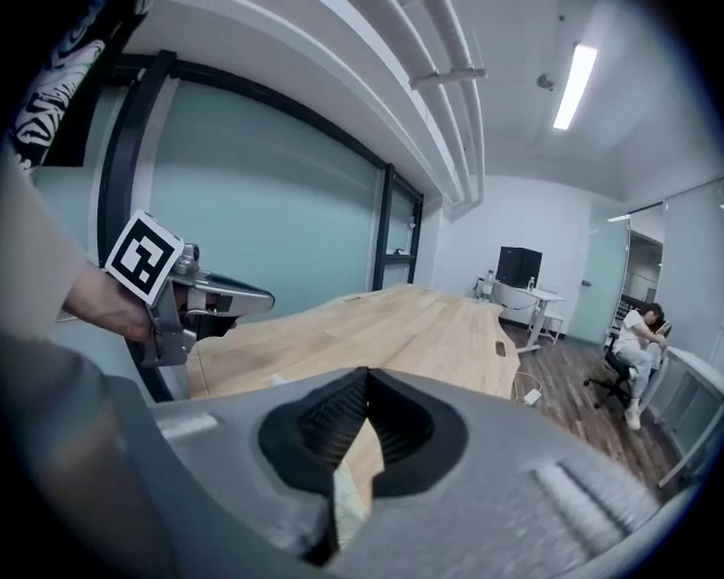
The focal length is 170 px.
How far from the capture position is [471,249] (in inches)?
106.56

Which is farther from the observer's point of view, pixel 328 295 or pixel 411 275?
pixel 411 275

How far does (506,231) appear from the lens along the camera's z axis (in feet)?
7.650

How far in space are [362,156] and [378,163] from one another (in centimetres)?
17.6

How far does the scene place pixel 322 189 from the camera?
3.353ft

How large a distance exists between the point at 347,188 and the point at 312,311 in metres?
0.986

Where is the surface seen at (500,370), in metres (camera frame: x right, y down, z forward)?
(0.373, 0.237, 0.370)

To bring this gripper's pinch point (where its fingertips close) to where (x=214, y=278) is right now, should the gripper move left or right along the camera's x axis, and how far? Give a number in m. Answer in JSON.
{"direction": "left", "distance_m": 0.193}

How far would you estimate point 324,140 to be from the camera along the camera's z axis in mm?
905

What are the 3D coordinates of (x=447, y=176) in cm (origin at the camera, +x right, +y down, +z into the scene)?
(105.7, -138.4, 186.7)

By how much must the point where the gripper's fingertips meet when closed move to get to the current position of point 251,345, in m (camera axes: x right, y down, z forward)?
(-0.301, 0.113, 0.296)

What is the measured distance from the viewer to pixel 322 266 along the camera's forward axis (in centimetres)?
119.1

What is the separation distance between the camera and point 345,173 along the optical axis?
1.133m

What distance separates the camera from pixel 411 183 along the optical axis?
71.53 inches

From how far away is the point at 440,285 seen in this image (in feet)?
10.043

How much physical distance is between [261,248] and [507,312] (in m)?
3.377

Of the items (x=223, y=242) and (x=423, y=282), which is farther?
(x=423, y=282)

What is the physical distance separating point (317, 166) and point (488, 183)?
304.5cm

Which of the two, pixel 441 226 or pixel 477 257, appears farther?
pixel 477 257

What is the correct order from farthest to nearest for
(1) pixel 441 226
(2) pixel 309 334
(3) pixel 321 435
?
(1) pixel 441 226 > (2) pixel 309 334 > (3) pixel 321 435

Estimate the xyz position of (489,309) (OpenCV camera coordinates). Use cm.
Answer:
(75.3, 15.1, 90.2)

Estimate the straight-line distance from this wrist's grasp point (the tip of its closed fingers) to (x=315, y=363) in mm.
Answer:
322

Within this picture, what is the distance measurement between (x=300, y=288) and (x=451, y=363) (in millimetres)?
950

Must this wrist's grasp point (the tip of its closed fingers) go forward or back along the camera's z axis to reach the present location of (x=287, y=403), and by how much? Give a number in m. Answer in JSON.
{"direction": "back", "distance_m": 0.049}

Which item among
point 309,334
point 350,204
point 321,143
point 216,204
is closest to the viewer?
point 309,334

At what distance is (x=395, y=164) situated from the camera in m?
1.379

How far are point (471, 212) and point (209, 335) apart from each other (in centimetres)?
350.4
